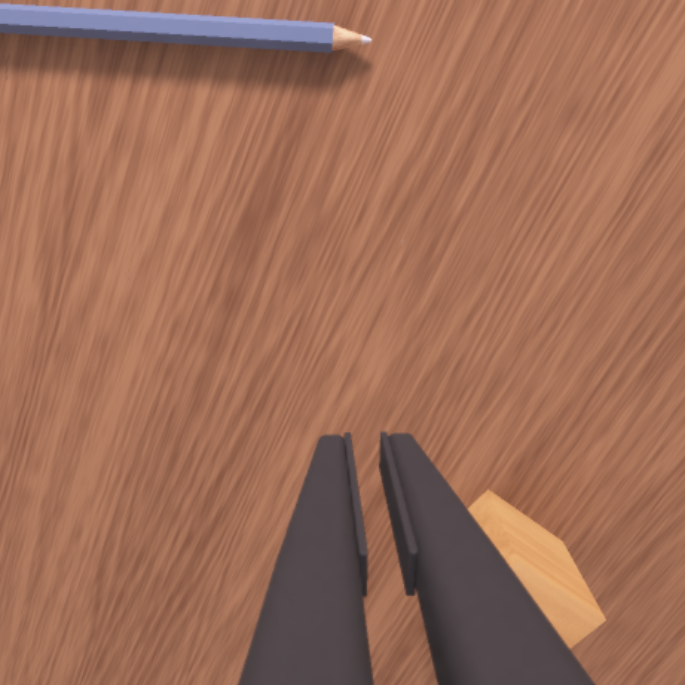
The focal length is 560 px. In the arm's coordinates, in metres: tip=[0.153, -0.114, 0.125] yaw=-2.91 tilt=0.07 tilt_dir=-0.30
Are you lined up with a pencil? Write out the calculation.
Pencil: at (131, 26)
Going straight down, the gripper lands at: (355, 314)
Error right in the picture ≈ -0.065 m
Error up in the picture ≈ 0.087 m
Picture right, in the arm's axes = (cos(yaw), sin(yaw)) = (cos(-2.91), sin(-2.91)) = (-0.973, -0.230)
Picture up, in the arm's axes = (-sin(yaw), cos(yaw)) = (0.230, -0.973)
Move = error right * picture right + error up * picture up = -0.065 * (-0.973, -0.230) + 0.087 * (0.230, -0.973) = (0.083, -0.070) m
Target = tip + move = (0.153, -0.114) + (0.083, -0.070) = (0.236, -0.184) m
Length of the move = sqrt(0.083^2 + (-0.070)^2) = 0.109 m
Lined up (within 0.02 m)? 0.109 >= 0.02, so no
